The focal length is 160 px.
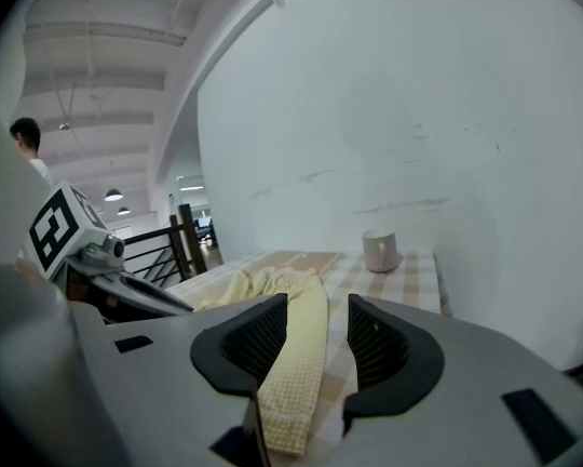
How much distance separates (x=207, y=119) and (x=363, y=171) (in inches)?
47.53

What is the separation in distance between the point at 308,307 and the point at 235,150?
33.75 inches

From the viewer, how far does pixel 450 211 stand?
0.977 feet

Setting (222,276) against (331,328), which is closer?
(331,328)

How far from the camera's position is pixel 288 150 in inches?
23.17

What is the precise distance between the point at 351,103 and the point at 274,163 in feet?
1.255

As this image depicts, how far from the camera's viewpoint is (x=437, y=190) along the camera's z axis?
308mm

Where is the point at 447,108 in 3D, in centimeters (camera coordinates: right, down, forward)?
(38.1, -30.6, 22.4)

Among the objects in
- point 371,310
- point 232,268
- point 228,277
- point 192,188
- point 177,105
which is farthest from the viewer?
point 192,188

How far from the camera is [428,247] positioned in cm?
36.0

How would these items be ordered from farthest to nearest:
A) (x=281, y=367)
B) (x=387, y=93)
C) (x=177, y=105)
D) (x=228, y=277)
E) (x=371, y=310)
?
(x=177, y=105)
(x=228, y=277)
(x=387, y=93)
(x=281, y=367)
(x=371, y=310)

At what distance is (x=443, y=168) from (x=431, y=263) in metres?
0.243

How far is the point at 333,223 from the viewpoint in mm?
547

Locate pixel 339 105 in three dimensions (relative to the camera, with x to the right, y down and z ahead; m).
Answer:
(0.142, -0.403, 0.409)

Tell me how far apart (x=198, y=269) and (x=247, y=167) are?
1.985 meters

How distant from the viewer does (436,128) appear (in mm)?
261

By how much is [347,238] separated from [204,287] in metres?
0.515

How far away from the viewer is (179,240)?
2.833m

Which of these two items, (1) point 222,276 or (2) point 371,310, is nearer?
(2) point 371,310

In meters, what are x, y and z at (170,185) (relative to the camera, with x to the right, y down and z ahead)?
(-3.129, -1.138, 3.642)

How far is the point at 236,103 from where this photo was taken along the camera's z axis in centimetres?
73.2

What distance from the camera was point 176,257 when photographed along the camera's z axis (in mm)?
2089
